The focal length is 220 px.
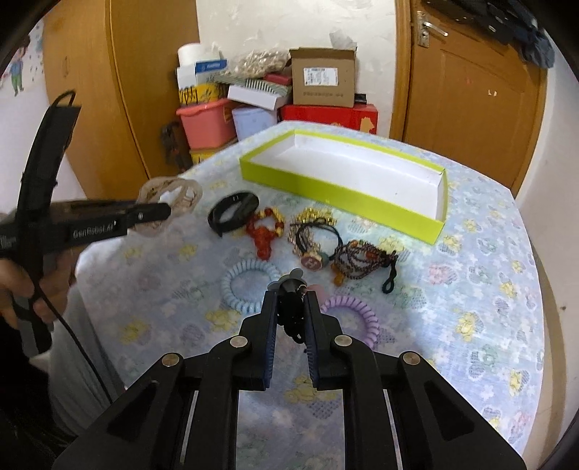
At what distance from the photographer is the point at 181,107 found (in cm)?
76.7

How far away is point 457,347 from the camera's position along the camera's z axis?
0.425 ft

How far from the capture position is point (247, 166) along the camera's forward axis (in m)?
0.304

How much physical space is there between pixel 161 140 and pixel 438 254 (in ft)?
3.258

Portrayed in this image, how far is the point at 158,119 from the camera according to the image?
0.704 metres

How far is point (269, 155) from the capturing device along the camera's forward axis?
13.86 inches

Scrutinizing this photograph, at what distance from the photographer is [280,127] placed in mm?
501

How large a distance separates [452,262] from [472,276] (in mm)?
30

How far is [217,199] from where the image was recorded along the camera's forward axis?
289mm

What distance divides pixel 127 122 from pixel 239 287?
825 mm

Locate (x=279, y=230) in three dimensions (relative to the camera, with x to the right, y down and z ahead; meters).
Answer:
(-0.009, -0.013, 0.230)

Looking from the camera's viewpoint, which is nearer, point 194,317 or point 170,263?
point 194,317

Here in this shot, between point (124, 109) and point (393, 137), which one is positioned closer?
point (124, 109)

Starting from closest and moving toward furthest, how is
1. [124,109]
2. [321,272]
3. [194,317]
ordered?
1. [194,317]
2. [321,272]
3. [124,109]

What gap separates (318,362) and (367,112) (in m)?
0.915

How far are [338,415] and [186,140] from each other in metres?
1.075

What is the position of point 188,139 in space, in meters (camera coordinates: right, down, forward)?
(-0.449, -0.466, 0.859)

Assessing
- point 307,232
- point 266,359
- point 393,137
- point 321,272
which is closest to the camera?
point 266,359

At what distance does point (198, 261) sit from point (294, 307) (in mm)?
139

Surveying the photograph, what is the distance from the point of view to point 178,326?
16.4 cm

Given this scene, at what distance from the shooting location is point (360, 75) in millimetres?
740

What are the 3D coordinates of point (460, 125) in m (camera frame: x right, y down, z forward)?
(0.807, -0.547, 0.697)
